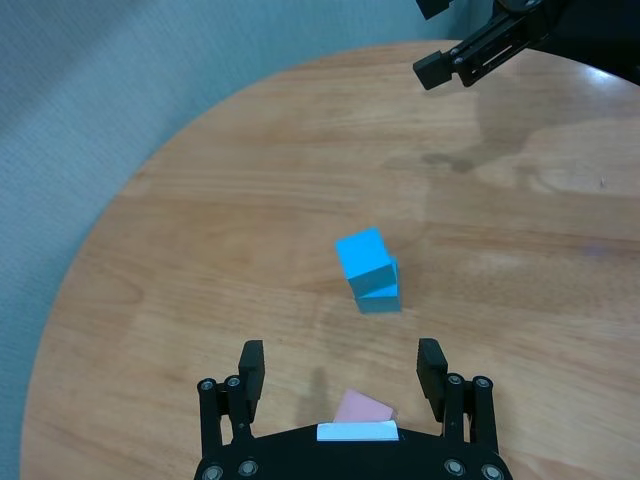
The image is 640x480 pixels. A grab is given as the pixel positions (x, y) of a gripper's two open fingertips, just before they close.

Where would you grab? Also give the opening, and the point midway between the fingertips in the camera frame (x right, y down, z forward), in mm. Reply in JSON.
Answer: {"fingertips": [[335, 286], [408, 267]], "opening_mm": 54, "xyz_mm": [39, 23, 277]}

